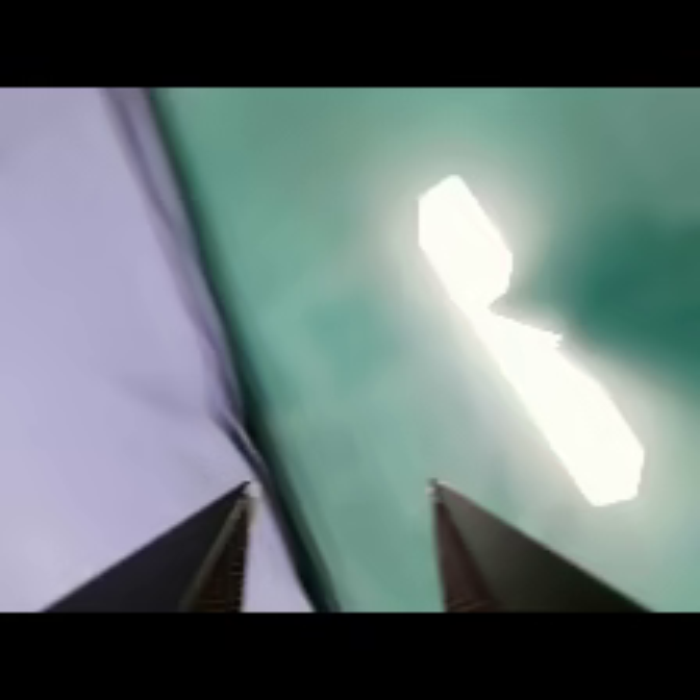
The front-to-back separation from the spot at (457, 514) back to the spot at (317, 489) is 0.13 m.
Of the spot at (435, 198) and the spot at (207, 314), the camera is farther from the spot at (207, 314).
The direct distance between the spot at (395, 232) and the spot at (317, 489) works out to 0.11 m.
The spot at (395, 232) is at a depth of 0.22 m.
Comparing how far the spot at (123, 232) and the spot at (504, 576) are from the camera, the farther is the spot at (123, 232).
